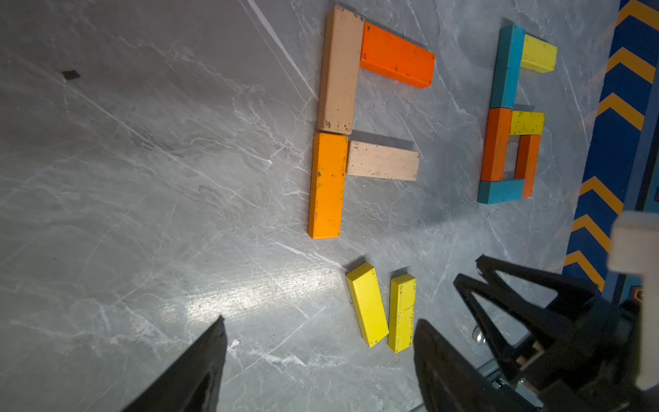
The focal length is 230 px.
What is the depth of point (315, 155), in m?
0.199
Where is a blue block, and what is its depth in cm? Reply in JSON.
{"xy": [511, 36], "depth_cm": 28.3}
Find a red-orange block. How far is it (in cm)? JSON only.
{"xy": [392, 57], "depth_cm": 21.1}
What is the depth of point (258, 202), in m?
0.192
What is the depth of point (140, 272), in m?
0.164
